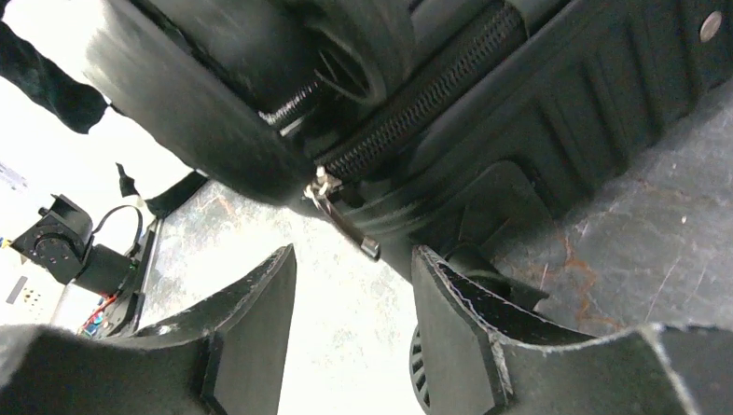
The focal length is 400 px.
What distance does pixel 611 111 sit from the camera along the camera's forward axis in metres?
0.16

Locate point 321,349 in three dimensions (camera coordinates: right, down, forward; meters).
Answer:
(-0.030, 0.093, 0.264)

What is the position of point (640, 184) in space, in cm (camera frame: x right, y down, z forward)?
(12.9, -1.1, 19.1)

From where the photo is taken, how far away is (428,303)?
0.365ft

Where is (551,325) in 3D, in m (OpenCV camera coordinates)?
(0.036, 0.023, 0.078)

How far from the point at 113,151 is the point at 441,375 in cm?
65.5

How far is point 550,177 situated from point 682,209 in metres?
0.06

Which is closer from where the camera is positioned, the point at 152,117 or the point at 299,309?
the point at 152,117

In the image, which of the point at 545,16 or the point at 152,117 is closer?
the point at 152,117

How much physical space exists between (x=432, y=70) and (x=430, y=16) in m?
0.01

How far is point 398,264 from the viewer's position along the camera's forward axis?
0.19 metres

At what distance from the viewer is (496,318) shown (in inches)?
3.19

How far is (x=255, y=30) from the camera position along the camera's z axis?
7.1 centimetres

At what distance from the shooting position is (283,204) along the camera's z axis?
0.08 m

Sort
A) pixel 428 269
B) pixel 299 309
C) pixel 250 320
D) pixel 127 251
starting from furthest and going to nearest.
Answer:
pixel 127 251
pixel 299 309
pixel 428 269
pixel 250 320

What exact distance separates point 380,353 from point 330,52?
7.56 inches

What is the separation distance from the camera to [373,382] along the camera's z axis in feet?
0.73

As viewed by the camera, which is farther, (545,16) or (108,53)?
(545,16)

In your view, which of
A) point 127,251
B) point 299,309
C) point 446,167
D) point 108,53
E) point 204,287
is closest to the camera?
point 108,53

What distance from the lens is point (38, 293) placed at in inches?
29.76

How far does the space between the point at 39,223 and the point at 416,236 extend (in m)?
0.52

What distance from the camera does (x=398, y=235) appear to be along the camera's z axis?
17.0 centimetres

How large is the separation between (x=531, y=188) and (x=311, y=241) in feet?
0.69
